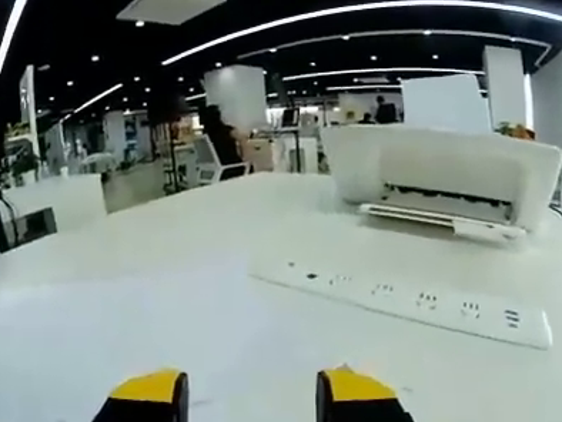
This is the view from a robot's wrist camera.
Given 20 centimeters, is the white table located at (278, 227) nearer the camera than that?
a. No
b. Yes
a.
Which sits further from the lens, the white power strip located at (407, 305) or the spot at pixel (23, 100)?
a. the white power strip located at (407, 305)
b. the spot at pixel (23, 100)
b.
How far is the spot at pixel (139, 139) from me, looking through this camera?
a. 949.8 centimeters
b. 451.4 centimeters
b.
Report the depth value at the spot at pixel (398, 241).
a. 21.1 centimeters
b. 37.2 centimeters
b.
I'd like the distance from the camera to the spot at pixel (330, 39).
a. 286.5 centimeters
b. 464.1 centimeters
b.
The white printer located at (442, 178) — depth?
a. 13.0 centimeters
b. 24.5 centimeters
c. 46.4 centimeters
d. 6.9 centimeters
c.
